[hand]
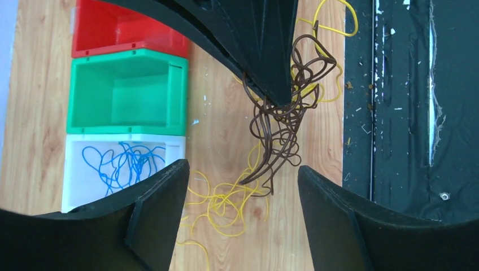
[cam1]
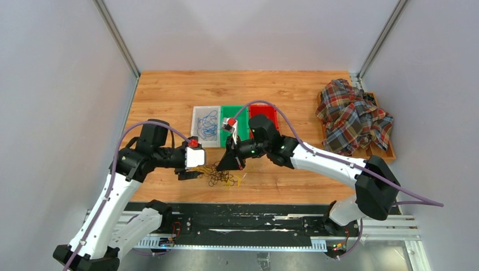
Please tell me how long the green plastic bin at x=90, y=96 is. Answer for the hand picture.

~0.185 meters

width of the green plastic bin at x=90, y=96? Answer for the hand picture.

~0.119 meters

